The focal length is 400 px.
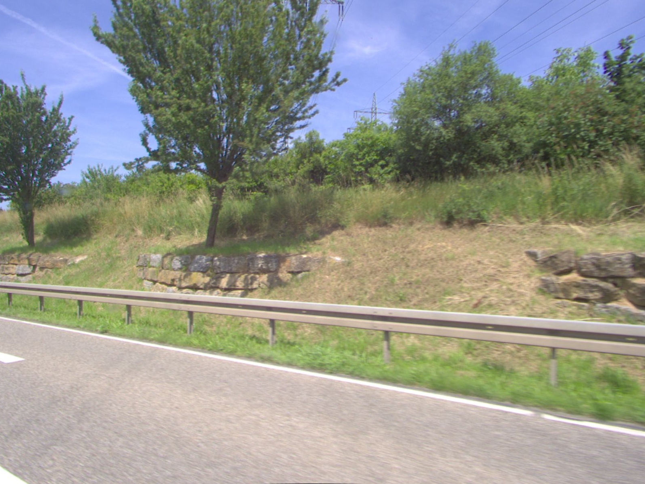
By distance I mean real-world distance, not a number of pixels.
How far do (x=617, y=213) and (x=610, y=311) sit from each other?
9.58 ft

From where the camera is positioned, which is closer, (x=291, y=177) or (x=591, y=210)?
(x=591, y=210)

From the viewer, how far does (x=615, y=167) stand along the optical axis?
30.5 feet

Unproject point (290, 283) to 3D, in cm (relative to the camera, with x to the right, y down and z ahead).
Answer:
(-80, 97, 965)

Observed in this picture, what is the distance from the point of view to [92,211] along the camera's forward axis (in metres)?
19.7

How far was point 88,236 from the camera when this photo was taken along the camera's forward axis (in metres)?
18.0

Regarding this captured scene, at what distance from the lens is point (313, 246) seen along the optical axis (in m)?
10.8

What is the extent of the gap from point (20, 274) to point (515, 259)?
18528 mm

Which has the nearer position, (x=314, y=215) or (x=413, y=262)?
(x=413, y=262)

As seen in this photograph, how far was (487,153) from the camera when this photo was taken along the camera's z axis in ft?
36.4

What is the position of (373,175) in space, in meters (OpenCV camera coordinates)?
(1.70, -2.14, 13.33)

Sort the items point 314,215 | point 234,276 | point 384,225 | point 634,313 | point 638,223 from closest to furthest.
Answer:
point 634,313
point 638,223
point 234,276
point 384,225
point 314,215

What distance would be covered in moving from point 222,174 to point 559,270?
8254 millimetres

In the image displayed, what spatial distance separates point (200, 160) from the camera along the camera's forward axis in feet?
32.3

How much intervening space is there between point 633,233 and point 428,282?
3.71 meters

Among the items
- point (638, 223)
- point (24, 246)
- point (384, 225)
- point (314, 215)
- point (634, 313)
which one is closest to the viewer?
point (634, 313)

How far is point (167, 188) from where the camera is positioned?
19.1 metres

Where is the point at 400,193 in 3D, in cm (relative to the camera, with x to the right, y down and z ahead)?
(227, -134, 1163)

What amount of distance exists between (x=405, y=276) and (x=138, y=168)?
7187mm

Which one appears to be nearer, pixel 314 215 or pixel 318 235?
pixel 318 235

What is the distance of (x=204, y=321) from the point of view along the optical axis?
894 centimetres

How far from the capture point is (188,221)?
14.8 m

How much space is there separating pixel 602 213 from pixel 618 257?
2576 mm
